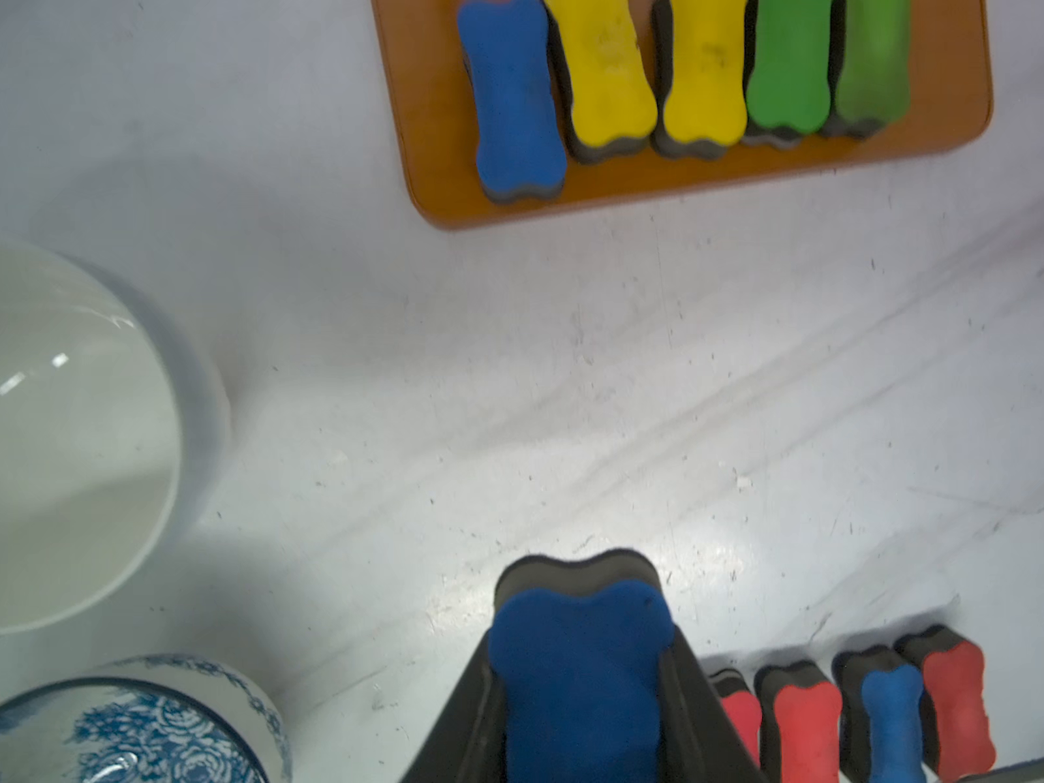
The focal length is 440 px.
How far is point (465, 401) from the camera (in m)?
0.210
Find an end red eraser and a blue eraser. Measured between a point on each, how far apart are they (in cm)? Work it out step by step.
End red eraser: pixel (800, 699), depth ≈ 22.1 cm
Blue eraser: pixel (522, 158), depth ≈ 17.7 cm
Offset across the image ≈ 26.9 cm
Depth offset = 22.1 - 17.7 = 4.4 cm
Straight-line distance = √(offset across the image² + depth offset²) = √(26.9² + 4.4²) = 27.3 cm
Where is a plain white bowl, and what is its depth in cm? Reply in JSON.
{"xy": [52, 417], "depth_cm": 19.2}
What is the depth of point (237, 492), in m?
0.203
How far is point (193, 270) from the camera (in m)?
0.193
